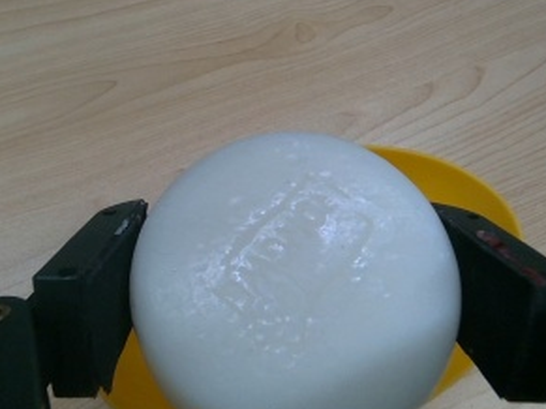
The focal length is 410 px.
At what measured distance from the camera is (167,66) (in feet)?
0.673

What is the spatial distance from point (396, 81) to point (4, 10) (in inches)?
8.38

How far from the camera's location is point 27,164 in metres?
0.173

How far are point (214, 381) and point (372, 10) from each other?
0.234 metres

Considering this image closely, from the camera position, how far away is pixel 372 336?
7.0cm

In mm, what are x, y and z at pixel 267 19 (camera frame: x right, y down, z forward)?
(-4, -103, 227)

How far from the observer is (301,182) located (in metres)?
0.080

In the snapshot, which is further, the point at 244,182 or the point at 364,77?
the point at 364,77

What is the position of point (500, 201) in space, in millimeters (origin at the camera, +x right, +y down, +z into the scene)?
(69, -1, 129)

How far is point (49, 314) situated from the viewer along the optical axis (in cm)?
6.3

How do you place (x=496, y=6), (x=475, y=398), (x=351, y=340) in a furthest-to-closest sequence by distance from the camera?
(x=496, y=6) → (x=475, y=398) → (x=351, y=340)

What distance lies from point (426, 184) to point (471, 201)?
0.014m

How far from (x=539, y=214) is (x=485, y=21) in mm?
123

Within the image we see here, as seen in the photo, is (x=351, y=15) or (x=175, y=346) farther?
(x=351, y=15)

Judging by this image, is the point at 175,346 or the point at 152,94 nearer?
the point at 175,346

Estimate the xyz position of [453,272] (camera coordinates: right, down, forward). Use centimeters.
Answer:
(3.4, 1.3, 8.0)

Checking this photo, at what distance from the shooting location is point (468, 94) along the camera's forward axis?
221 millimetres

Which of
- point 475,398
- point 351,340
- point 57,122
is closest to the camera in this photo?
point 351,340

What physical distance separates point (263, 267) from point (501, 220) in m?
0.091

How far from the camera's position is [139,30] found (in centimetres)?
21.3

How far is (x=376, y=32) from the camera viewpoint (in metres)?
0.233

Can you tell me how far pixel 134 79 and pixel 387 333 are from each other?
177 millimetres

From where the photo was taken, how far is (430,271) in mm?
77
